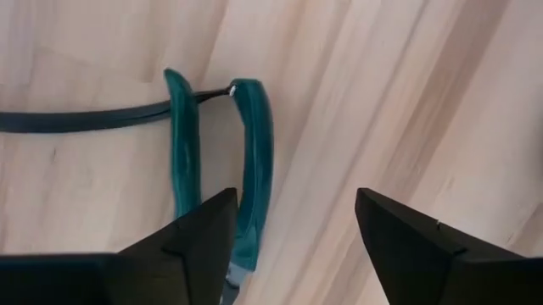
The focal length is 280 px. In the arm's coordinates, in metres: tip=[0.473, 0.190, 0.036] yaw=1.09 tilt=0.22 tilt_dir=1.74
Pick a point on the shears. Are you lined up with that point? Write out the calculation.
Shears: at (250, 152)
Where the gripper would land: (278, 173)
Gap right in the picture: about -0.016 m
Gap up in the picture: about 0.016 m
Picture right, in the arm's axes = (cos(yaw), sin(yaw)) = (cos(1.09), sin(1.09)) = (0.462, 0.887)
Picture up, in the arm's axes = (-sin(yaw), cos(yaw)) = (-0.887, 0.462)
Move = gap right * picture right + gap up * picture up = -0.016 * (0.462, 0.887) + 0.016 * (-0.887, 0.462) = (-0.022, -0.007) m
New position = tip + move = (0.473, 0.190) + (-0.022, -0.007) = (0.451, 0.183) m
Length of the move = sqrt((-0.022)^2 + (-0.007)^2) = 0.023 m
Lined up (within 0.02 m)? 0.023 >= 0.02, so no
